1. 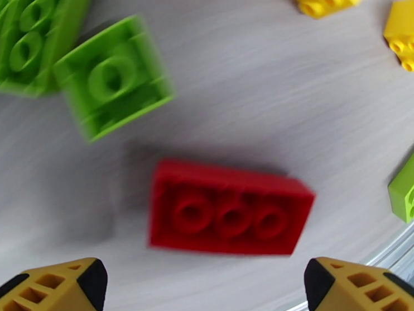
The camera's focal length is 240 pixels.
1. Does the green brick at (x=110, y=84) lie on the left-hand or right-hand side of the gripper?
Left.
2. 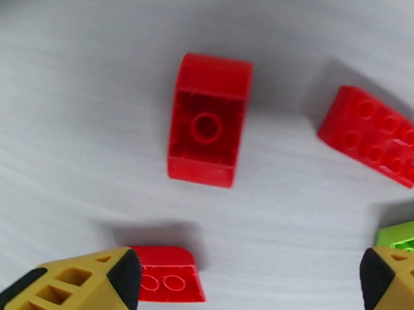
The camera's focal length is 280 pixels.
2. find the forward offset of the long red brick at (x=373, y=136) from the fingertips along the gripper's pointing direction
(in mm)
53 mm.
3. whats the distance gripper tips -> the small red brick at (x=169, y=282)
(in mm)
72 mm.
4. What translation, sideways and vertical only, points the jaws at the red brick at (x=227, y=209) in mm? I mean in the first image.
Right: 9 mm, up: 32 mm.
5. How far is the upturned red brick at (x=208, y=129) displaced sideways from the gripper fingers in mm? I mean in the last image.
Left: 15 mm.
